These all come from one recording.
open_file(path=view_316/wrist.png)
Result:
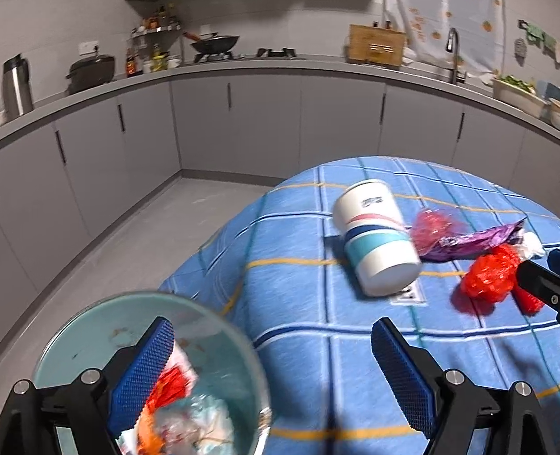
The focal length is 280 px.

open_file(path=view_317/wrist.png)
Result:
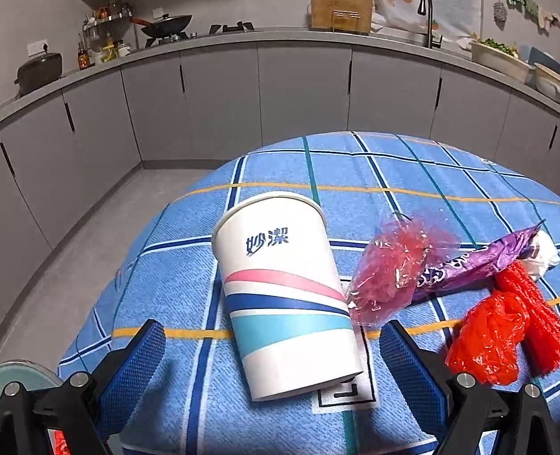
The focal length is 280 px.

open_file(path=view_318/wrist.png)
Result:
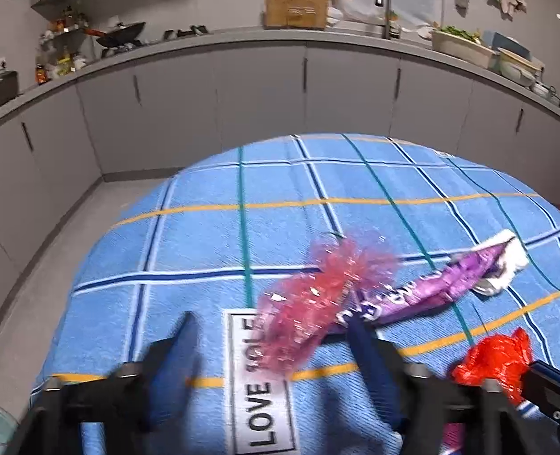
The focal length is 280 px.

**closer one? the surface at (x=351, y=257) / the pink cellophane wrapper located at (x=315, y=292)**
The pink cellophane wrapper located at (x=315, y=292).

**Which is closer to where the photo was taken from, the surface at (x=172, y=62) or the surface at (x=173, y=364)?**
The surface at (x=173, y=364).

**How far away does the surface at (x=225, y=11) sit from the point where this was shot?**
~1.319 metres.

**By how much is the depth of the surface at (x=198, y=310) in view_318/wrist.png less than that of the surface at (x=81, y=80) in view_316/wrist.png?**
0.903 metres.

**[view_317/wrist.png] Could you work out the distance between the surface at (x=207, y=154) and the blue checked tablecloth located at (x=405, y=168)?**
~1.373 metres.

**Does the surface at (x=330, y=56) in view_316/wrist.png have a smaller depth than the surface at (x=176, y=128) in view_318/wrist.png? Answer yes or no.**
No.

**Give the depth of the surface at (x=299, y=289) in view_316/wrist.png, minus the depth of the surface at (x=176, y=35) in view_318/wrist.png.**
-0.954 metres.

